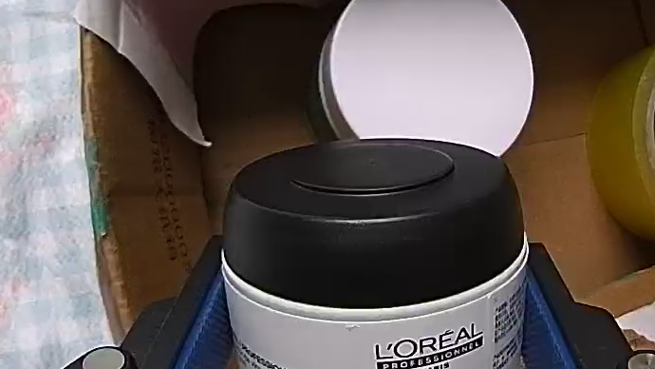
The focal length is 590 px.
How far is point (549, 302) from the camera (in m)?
0.10
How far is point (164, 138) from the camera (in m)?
0.18
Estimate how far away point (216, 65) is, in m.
0.23
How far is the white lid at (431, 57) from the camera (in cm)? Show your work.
Real span: about 6.7 cm
Endpoints: (325, 44), (532, 70)
Span in the image = sqrt((532 - 325)^2 + (70 - 44)^2) = 209 px
Distance = focal length * real span / span in the image = 590 * 6.7 / 209 = 18.9 cm
